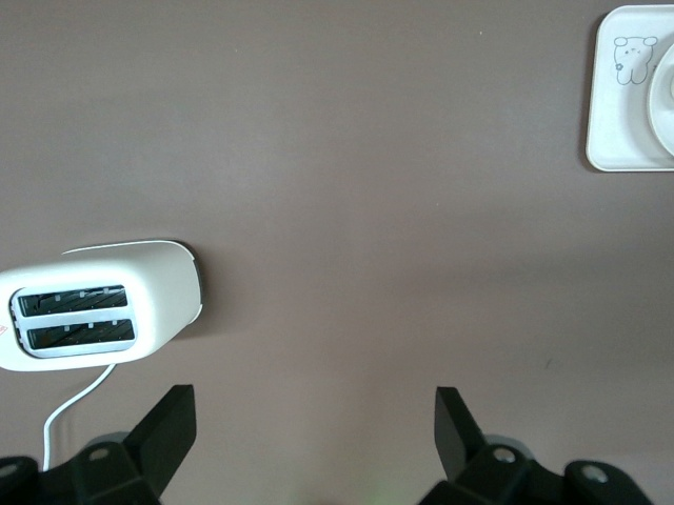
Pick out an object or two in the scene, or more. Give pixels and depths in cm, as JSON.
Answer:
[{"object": "cream toaster", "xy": [100, 305], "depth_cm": 49.1}, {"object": "tray", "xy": [621, 104], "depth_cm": 58.0}]

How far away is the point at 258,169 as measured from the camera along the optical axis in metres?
0.603

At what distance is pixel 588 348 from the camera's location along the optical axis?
65.0 centimetres

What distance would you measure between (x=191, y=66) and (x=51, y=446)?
0.663 metres

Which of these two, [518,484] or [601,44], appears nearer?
[518,484]

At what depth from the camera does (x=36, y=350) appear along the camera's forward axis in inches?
19.41

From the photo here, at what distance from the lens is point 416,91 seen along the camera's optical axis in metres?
0.582

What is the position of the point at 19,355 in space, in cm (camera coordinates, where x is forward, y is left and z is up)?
(48.7, 38.7, -11.8)

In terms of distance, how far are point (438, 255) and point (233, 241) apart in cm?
31.4

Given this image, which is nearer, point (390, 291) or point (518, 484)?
point (518, 484)

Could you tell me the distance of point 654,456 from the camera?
0.682 meters

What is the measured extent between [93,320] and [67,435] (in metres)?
0.337

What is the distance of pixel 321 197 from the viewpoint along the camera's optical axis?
61.0 centimetres

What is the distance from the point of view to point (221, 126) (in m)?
0.592

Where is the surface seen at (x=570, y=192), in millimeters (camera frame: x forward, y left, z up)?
(606, -344, 97)

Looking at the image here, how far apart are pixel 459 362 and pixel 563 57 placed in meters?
0.477

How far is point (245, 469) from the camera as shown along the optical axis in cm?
69.1
